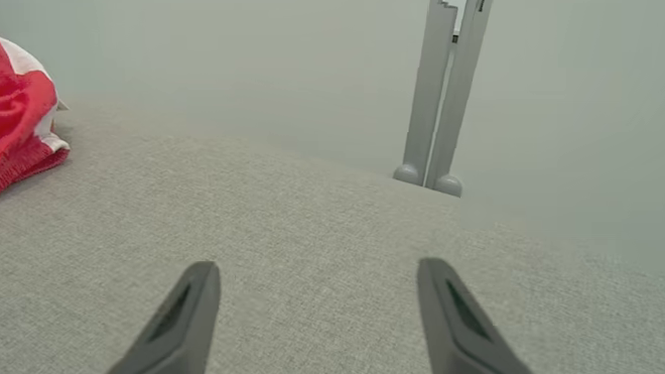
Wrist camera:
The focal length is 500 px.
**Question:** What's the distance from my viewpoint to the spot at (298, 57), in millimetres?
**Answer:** Looks like 794 mm.

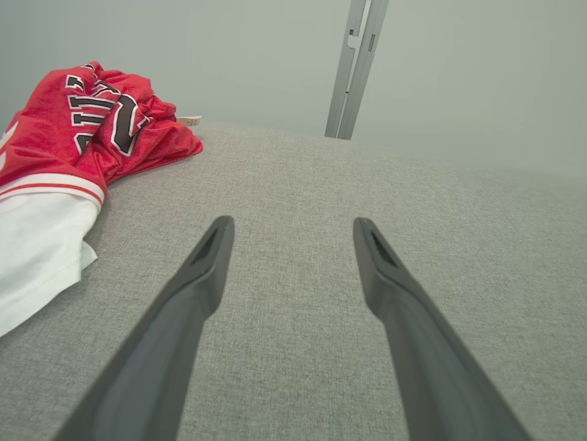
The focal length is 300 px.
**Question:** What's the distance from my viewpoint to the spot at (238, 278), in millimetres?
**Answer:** Looks like 218 mm.

